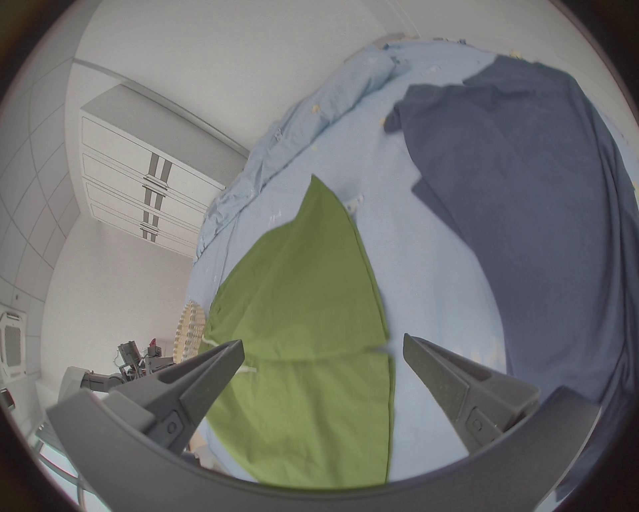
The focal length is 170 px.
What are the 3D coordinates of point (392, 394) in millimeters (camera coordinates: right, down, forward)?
(70, 131, 130)

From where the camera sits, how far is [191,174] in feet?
3.458

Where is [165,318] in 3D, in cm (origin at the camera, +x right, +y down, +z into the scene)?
(-259.9, 105.0, 223.1)

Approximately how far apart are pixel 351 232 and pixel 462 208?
0.453ft

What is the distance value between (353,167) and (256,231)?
1.059ft

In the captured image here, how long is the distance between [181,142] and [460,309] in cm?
173.7

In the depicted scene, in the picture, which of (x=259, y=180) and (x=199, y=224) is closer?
(x=259, y=180)

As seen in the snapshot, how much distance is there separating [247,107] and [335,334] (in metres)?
1.698

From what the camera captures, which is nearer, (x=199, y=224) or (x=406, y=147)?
(x=406, y=147)

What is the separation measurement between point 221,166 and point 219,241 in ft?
2.900

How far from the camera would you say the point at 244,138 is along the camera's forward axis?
132.8cm

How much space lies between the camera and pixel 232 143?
1.318 metres

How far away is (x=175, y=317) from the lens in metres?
2.370

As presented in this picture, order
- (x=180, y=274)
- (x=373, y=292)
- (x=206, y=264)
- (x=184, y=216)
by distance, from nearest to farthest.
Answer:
(x=373, y=292) → (x=206, y=264) → (x=184, y=216) → (x=180, y=274)

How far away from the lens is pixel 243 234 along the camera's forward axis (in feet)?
1.805

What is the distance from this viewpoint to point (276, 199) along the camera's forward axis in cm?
46.6

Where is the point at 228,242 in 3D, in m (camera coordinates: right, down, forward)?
(-0.357, -0.054, 0.638)

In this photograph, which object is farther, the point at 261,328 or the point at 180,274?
the point at 180,274

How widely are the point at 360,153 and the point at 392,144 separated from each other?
0.216 ft

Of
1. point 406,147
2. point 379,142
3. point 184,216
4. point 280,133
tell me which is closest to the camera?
point 406,147

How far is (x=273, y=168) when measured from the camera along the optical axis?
53.9 cm

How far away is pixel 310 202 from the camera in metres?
0.277

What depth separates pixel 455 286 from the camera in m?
0.133
